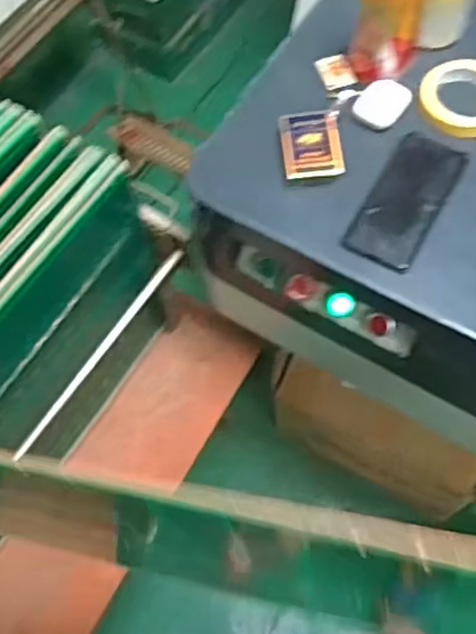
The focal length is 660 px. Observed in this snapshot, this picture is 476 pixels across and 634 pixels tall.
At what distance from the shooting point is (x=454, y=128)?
75.0 centimetres

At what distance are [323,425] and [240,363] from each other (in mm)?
379

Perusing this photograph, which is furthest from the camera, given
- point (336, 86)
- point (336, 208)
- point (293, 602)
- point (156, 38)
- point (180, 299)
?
point (156, 38)

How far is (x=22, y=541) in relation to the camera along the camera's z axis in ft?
3.109

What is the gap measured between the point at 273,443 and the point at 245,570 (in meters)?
0.263

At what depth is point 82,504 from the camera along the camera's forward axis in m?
1.009

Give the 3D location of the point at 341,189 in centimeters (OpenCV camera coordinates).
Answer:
(11.3, -13.8, 72.0)

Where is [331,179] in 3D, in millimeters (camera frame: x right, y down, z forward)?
(103, -151, 727)

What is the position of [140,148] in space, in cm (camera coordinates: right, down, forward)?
(-19.4, -33.6, 131.8)

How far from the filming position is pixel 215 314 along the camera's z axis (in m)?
1.012

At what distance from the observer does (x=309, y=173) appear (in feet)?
2.379

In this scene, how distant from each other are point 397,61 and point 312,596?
101.8 centimetres

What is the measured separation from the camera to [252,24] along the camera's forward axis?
209.9cm

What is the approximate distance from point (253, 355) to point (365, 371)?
21.0 centimetres

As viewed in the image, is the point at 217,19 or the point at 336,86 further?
the point at 217,19

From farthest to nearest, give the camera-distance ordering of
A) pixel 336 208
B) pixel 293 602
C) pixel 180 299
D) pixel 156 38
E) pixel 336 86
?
pixel 156 38, pixel 293 602, pixel 180 299, pixel 336 86, pixel 336 208

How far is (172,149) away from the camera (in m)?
1.268

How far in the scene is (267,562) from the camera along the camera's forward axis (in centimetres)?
134.2

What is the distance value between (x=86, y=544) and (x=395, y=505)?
69.4 centimetres

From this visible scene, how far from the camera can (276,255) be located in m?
0.779

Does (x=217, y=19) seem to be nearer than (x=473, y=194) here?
No

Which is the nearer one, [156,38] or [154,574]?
[154,574]

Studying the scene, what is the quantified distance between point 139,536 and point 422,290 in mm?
887
